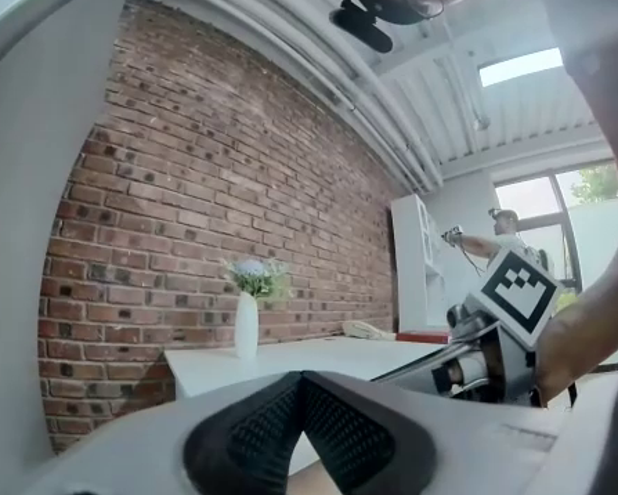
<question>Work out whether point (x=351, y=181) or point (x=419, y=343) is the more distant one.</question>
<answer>Point (x=351, y=181)</answer>
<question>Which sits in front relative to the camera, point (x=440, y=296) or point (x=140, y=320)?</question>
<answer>Point (x=140, y=320)</answer>
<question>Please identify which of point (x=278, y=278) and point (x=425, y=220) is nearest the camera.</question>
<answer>Point (x=278, y=278)</answer>
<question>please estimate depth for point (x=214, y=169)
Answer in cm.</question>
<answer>80.5 cm</answer>
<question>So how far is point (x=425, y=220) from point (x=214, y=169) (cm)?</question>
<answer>188.0 cm</answer>
